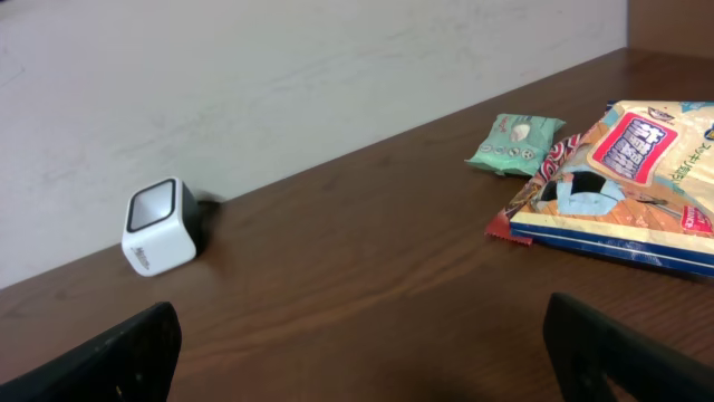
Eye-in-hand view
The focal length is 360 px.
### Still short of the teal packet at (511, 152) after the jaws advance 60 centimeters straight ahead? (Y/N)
N

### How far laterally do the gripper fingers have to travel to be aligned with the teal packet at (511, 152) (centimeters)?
Right 17.3 centimeters

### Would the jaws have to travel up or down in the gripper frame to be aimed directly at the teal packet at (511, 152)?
Down

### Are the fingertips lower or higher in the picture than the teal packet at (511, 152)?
Lower

